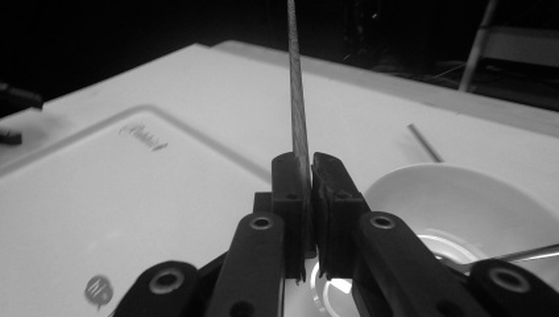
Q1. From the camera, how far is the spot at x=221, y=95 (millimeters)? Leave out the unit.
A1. 481

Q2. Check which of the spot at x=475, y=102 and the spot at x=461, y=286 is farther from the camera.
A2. spot at x=475, y=102

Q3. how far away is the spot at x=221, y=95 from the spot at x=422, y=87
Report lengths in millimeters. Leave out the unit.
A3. 335

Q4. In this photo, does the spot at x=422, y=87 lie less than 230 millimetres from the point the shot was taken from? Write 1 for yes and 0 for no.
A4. 0

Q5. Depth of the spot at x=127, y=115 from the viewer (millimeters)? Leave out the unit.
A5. 449

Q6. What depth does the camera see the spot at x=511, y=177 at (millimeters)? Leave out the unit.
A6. 283

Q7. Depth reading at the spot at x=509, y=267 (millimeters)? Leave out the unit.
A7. 56

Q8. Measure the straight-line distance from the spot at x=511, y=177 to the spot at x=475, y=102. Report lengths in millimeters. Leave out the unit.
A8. 184

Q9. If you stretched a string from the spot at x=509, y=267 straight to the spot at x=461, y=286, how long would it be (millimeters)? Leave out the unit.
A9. 14

